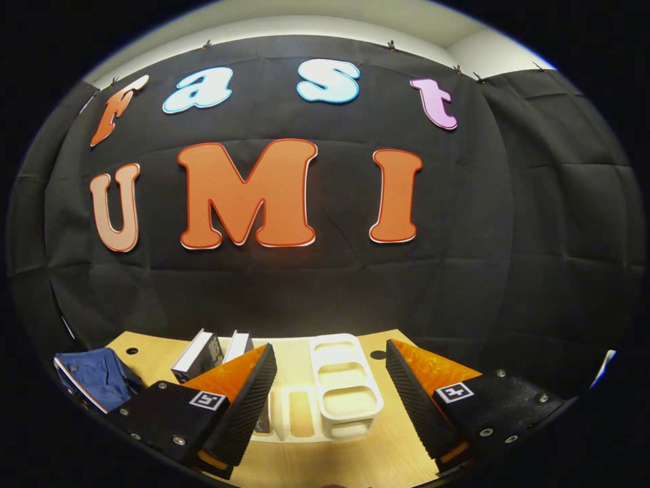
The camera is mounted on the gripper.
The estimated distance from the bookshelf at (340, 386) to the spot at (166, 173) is 27.3 inches.
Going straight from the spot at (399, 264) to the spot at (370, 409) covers 18.4 inches.
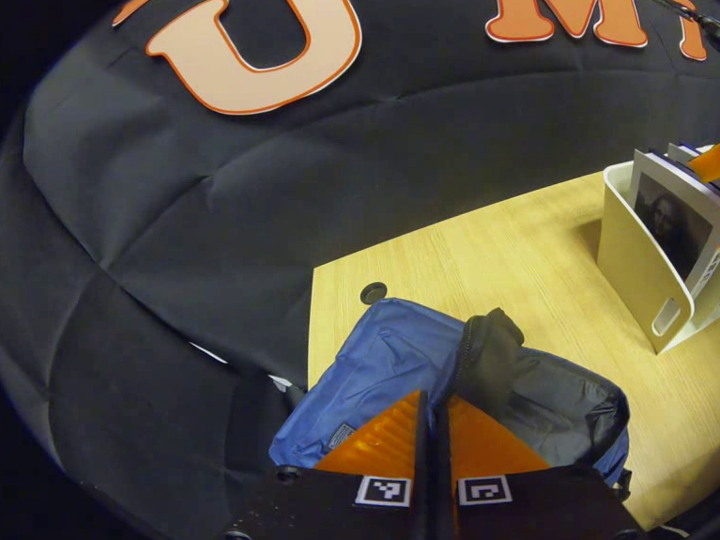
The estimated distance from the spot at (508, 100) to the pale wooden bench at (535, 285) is 14.4 inches.
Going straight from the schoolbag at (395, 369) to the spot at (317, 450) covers 6.2 inches.
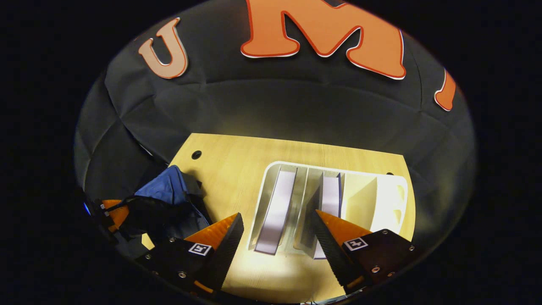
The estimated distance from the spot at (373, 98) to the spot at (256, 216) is 17.1 inches.
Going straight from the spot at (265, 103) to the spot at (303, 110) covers 4.6 inches.
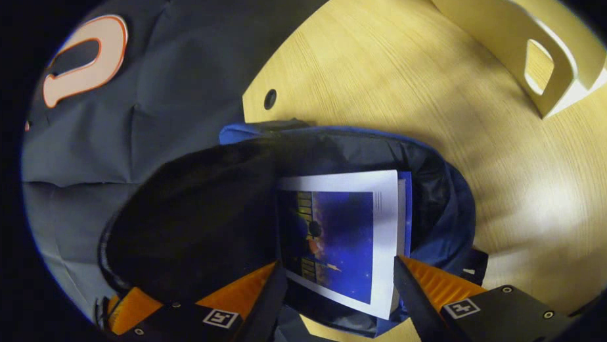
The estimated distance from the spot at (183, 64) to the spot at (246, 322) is 21.8 inches.
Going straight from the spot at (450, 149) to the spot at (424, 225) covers 3.9 inches.
